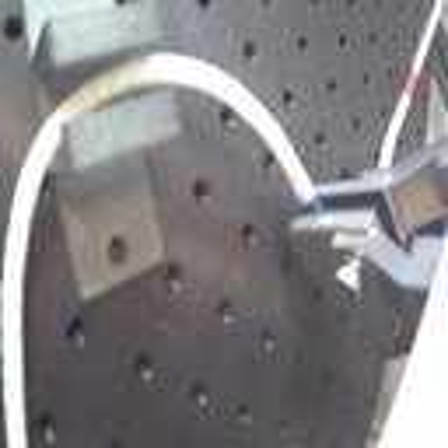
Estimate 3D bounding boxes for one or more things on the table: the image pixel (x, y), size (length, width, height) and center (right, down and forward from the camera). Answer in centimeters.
1. gray metal bracket: [103, 187]; [3.5, 2.8, 2.7]; [-2.7, -0.4, 9.3] cm

